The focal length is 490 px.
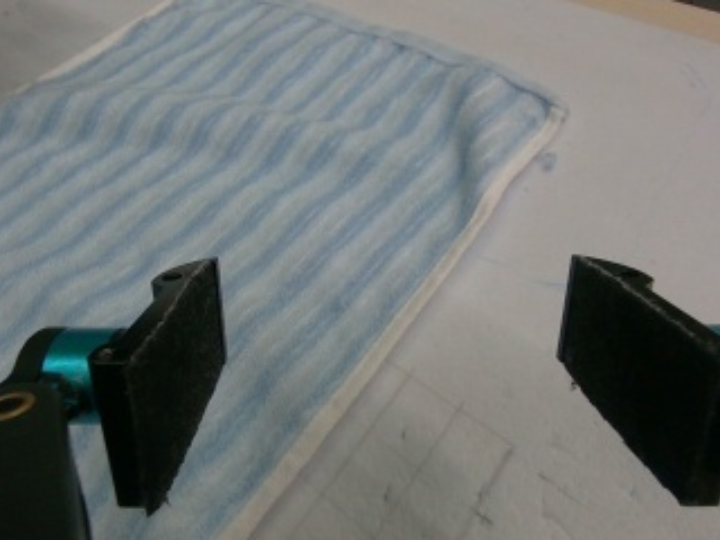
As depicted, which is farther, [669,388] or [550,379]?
[550,379]

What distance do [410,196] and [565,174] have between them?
0.233ft

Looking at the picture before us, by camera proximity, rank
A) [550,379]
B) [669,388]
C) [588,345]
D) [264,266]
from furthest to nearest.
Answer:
1. [264,266]
2. [550,379]
3. [588,345]
4. [669,388]

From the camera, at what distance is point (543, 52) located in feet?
0.905

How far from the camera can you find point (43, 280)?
0.638 ft

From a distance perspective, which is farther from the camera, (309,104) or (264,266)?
(309,104)

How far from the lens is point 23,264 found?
0.199m

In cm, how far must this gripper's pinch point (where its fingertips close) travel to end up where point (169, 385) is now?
5.1

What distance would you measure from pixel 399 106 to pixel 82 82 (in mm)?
182

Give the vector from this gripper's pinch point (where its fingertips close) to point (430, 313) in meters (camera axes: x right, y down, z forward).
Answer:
(0.022, 0.010, 0.071)

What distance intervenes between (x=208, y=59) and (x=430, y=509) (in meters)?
0.261

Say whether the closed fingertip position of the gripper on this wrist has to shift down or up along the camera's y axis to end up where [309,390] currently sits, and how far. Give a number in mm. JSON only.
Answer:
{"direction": "down", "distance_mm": 35}

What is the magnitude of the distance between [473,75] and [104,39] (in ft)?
0.743

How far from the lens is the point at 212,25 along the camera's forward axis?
30.2 cm

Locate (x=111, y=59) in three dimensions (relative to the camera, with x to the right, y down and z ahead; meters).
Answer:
(-0.148, -0.126, 0.285)

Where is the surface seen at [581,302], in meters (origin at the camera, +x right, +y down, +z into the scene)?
(0.044, 0.006, 0.098)

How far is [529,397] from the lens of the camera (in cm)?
16.5

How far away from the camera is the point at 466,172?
0.737 ft

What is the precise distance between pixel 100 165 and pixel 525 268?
20.2 cm

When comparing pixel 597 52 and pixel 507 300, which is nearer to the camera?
pixel 507 300

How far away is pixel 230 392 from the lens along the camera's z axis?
167 mm

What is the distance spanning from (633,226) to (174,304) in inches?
7.52

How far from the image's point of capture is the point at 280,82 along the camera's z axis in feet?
0.875

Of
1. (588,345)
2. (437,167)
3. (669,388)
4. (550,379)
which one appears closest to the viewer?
(669,388)

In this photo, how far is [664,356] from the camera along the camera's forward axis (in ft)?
0.250

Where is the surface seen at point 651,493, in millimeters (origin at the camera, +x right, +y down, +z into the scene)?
(87, 67, 148)

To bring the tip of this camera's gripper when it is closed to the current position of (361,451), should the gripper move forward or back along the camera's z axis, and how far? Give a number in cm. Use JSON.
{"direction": "forward", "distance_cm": 4.3}
